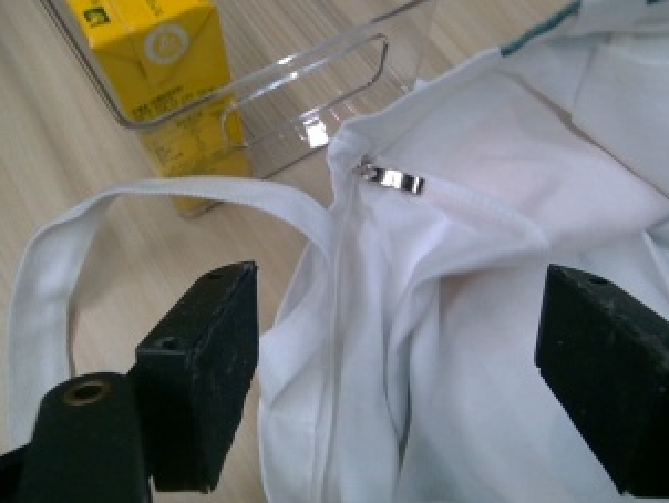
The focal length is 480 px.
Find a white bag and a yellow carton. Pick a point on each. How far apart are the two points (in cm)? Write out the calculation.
White bag: pixel (612, 149), depth ≈ 22.3 cm
Yellow carton: pixel (151, 32), depth ≈ 14.9 cm
Gap across the image ≈ 18.5 cm
Depth gap = 22.3 - 14.9 = 7.4 cm
Distance = sqrt(gap across the image^2 + depth gap^2) = sqrt(18.5^2 + 7.4^2) = 19.9 cm
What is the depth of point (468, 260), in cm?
19.5
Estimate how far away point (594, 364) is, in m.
0.08
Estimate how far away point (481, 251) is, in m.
0.20
